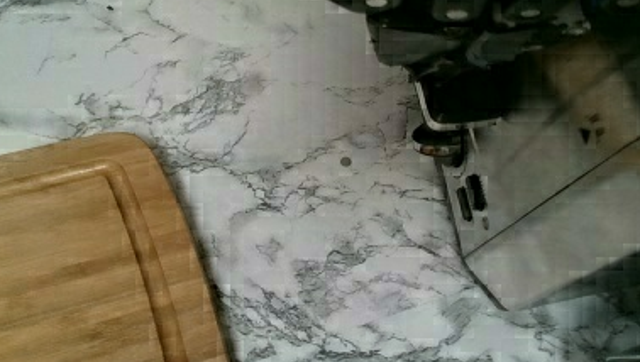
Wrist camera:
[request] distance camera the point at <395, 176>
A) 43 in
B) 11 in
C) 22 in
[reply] B) 11 in
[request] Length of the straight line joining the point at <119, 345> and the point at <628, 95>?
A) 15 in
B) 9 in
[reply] B) 9 in
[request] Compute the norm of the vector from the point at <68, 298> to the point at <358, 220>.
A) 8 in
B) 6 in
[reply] B) 6 in
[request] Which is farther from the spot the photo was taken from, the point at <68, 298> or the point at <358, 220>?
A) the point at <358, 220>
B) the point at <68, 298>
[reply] A) the point at <358, 220>
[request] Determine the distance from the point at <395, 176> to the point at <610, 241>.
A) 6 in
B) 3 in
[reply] A) 6 in
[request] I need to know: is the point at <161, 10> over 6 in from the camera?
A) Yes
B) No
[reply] A) Yes
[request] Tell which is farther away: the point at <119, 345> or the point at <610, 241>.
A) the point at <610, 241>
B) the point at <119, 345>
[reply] B) the point at <119, 345>
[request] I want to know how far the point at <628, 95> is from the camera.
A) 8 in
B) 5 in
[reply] B) 5 in
